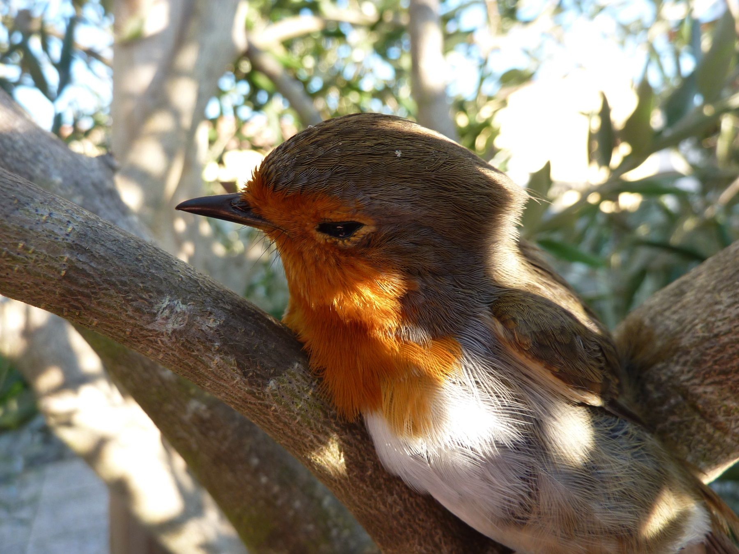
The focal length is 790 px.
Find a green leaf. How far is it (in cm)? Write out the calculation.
Pixel: (66, 55)
Edge pixels: (58, 96), (72, 15)
Size in the image = √((72 − 58)² + (96 − 15)²) = 82 px
True size ≈ 5.0 cm
Depth = focal length × true size / size in the image = 790 × 5.0 / 82 = 48.2 cm
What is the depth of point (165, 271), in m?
0.25
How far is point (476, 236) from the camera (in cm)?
30.2
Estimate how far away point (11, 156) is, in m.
0.32
